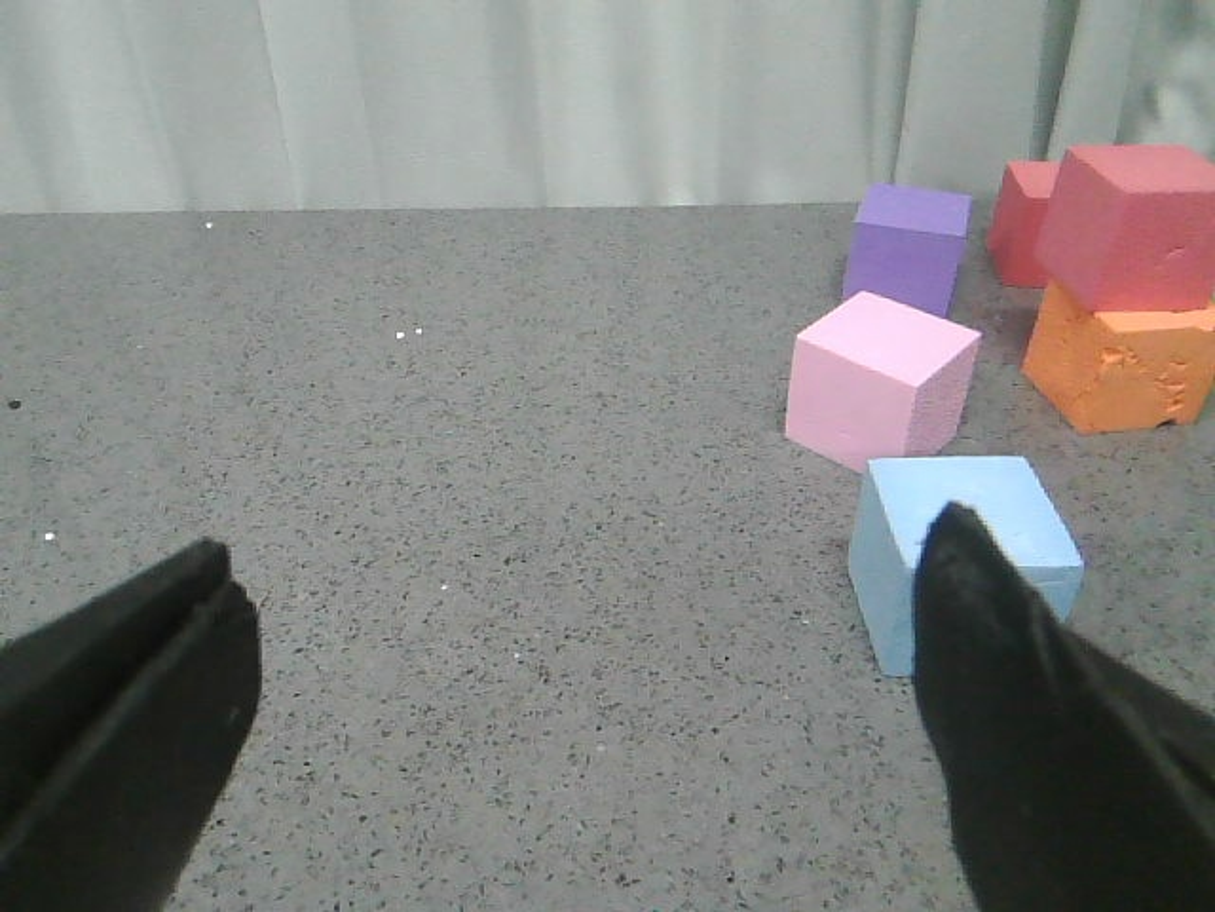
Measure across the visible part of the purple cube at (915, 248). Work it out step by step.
Physical size ≈ 6.0 cm
Endpoints: (854, 237), (962, 257)
Size in pixels = √((962 − 854)² + (257 − 237)²) = 110 px
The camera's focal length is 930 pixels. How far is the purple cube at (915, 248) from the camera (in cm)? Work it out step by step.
Distance = focal length × physical size ÷ size in pixels = 930 × 6.0 ÷ 110 = 50.7 cm
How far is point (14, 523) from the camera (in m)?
0.423
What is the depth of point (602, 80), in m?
0.659
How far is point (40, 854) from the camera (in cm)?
6.4
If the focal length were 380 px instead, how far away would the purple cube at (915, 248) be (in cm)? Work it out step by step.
Distance = focal length × physical size ÷ size in pixels = 380 × 6.0 ÷ 110 = 20.7 cm
